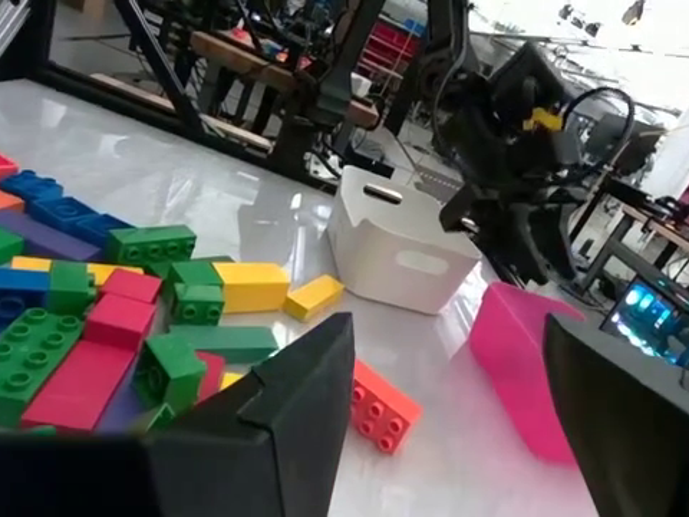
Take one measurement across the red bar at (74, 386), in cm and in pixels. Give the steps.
Actual span ≈ 3.2 cm
Opposite edges: (53, 374), (106, 406)
Span in pixels = sqrt((106 - 53)^2 + (406 - 374)^2) = 62 px
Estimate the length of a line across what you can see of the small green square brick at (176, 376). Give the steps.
Actual span ≈ 3.4 cm
Opposite edges: (138, 364), (198, 383)
Span in pixels = sqrt((198 - 138)^2 + (383 - 364)^2) = 63 px
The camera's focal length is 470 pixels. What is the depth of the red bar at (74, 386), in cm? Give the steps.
Distance = focal length * actual span / span in pixels = 470 * 3.2 / 62 = 24.3 cm
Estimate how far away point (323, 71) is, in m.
0.697
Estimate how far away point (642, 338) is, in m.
3.084
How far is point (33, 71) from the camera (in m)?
0.606
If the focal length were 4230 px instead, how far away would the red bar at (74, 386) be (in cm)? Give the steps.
Distance = focal length * actual span / span in pixels = 4230 * 3.2 / 62 = 218.3 cm
